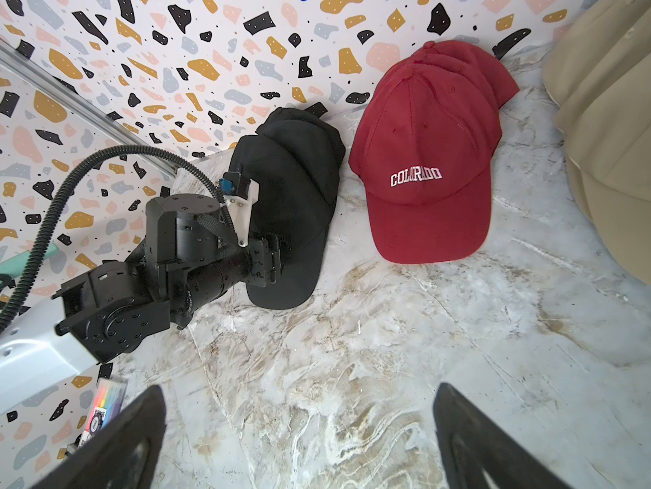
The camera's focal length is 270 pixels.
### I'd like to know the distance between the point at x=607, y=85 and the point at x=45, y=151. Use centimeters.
Looks like 99.4 centimeters.

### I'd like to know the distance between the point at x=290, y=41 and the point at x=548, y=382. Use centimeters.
Looks like 58.0 centimeters.

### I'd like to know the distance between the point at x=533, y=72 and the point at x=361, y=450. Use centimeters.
Looks like 54.3 centimeters.

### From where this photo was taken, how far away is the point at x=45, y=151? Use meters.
I'd estimate 0.582 meters.

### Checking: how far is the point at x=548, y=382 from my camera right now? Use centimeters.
Roughly 30.4 centimeters from the viewpoint.

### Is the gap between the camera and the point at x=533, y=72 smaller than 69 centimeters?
Yep

